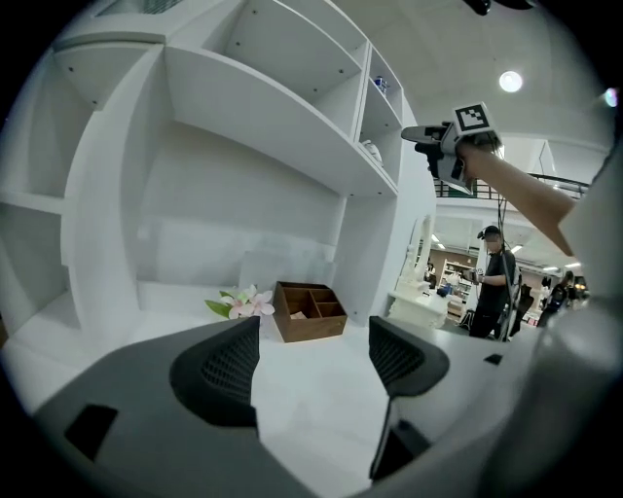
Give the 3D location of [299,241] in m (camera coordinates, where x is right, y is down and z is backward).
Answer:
(-0.055, -0.026, -0.567)

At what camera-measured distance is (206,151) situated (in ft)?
1.046

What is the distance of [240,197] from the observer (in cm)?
41.2

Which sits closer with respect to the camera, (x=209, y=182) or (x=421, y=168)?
(x=209, y=182)

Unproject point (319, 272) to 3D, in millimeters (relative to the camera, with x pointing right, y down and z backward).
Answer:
(26, 102, -600)

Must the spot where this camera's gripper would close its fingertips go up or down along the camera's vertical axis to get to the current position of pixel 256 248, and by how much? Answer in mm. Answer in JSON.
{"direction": "up", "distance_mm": 53}

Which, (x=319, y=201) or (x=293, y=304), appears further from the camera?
(x=319, y=201)

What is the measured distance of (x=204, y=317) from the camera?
32.7cm

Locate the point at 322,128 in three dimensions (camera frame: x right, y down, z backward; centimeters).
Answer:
(1.9, -24.4, -25.0)

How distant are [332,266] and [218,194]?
1.657 feet

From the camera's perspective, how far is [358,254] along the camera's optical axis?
0.570 m

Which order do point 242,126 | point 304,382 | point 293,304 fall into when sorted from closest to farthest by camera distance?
point 304,382 → point 242,126 → point 293,304

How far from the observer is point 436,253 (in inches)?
147.65

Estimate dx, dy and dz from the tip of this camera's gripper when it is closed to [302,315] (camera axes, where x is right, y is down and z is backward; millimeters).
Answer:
(-44, 164, -338)

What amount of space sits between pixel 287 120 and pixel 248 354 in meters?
0.362

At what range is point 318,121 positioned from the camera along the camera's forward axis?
9.01 inches

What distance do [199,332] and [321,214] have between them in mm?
588

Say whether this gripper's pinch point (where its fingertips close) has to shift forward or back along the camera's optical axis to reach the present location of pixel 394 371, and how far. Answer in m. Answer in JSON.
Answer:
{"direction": "back", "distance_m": 0.059}

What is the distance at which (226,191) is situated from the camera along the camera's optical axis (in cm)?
38.3

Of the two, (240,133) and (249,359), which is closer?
(249,359)

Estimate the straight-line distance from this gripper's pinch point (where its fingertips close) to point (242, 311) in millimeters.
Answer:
221

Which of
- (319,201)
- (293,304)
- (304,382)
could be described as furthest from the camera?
(319,201)

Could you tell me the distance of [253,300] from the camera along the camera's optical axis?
281 mm

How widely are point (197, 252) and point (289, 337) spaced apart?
0.357m

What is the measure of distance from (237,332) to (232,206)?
435 mm

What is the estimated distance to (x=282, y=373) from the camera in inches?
9.44

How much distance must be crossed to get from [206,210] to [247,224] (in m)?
0.130
